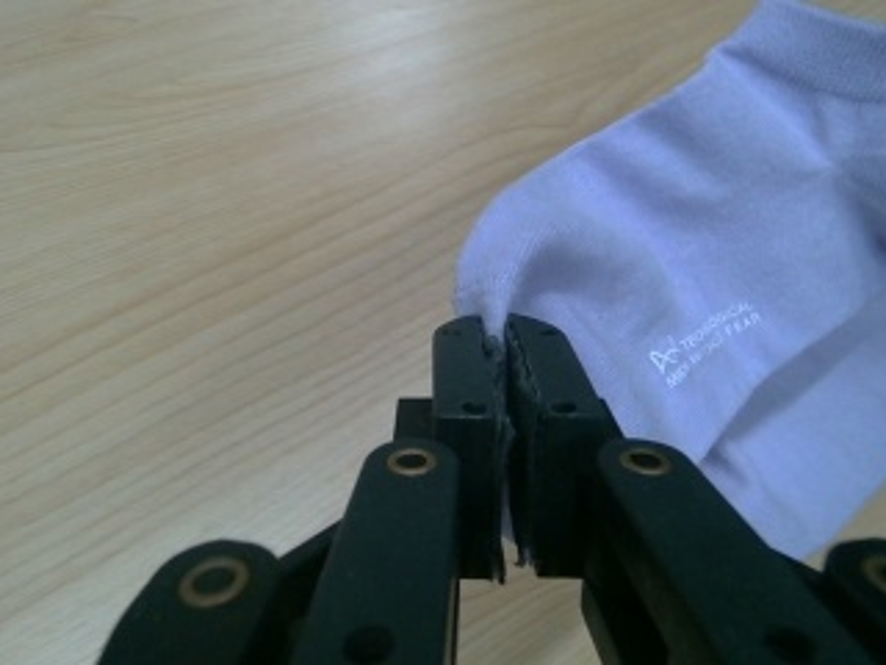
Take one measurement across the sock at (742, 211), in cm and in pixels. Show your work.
Physical span ≈ 7.9 cm
Opposite edges: (662, 100), (829, 331)
Apparent span = √((829 - 662)² + (331 - 100)²) = 285 px
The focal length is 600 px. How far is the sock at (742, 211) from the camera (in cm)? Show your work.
Distance = focal length × physical span / apparent span = 600 × 7.9 / 285 = 16.6 cm
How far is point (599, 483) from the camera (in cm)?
7.0
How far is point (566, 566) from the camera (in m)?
0.080
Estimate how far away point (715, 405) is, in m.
0.155
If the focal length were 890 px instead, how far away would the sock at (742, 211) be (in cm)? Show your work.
Distance = focal length × physical span / apparent span = 890 × 7.9 / 285 = 24.7 cm
